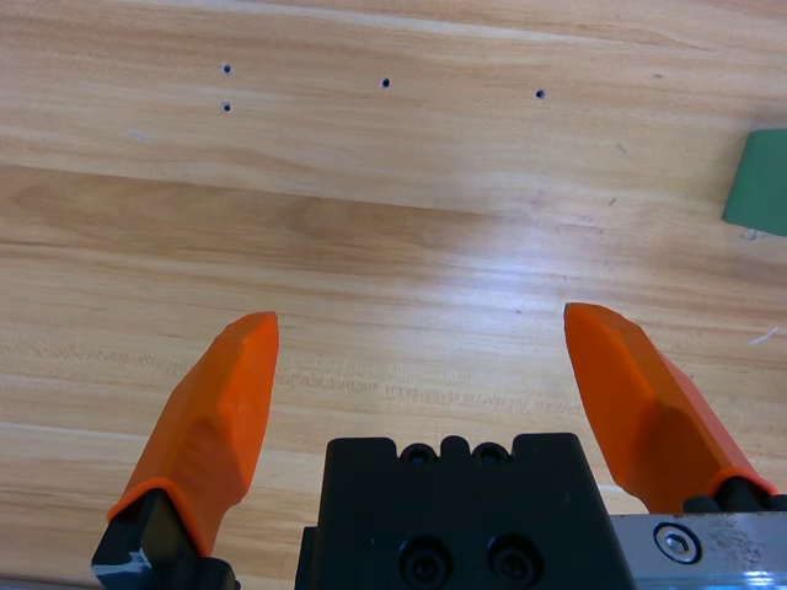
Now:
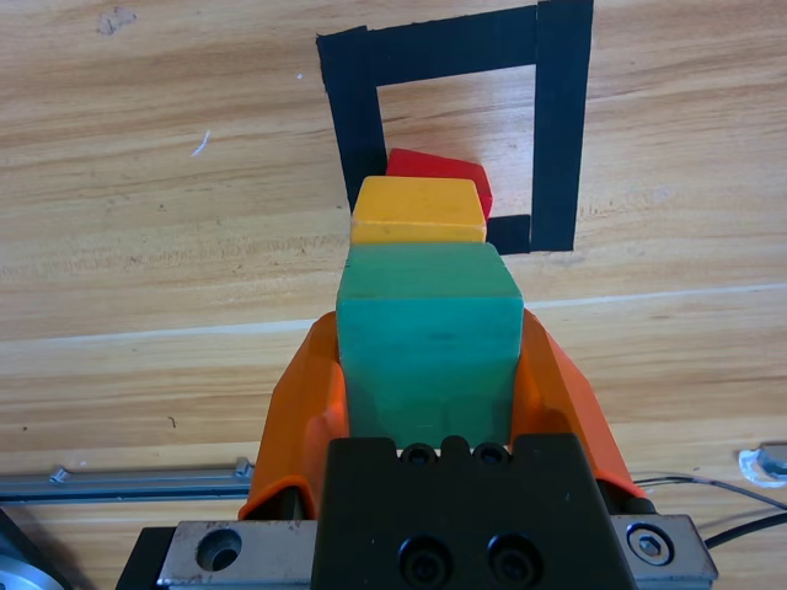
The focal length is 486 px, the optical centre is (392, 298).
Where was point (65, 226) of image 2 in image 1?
hidden
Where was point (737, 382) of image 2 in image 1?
out of view
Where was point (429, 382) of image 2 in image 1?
out of view
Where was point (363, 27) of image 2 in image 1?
out of view
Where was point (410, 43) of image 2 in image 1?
out of view
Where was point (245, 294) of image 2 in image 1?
hidden
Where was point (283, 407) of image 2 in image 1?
on the gripper
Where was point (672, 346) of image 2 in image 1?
out of view
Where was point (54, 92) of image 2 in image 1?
[668, 269]
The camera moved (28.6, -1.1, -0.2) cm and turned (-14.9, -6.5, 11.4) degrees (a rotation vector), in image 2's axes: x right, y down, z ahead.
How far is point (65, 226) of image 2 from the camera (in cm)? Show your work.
Same point in image 1: hidden, so can't triangulate
Estimated depth ≈ 23.4 cm
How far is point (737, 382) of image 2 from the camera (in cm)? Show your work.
Same point in image 1: out of view, so can't triangulate
Estimated depth ≈ 26.4 cm
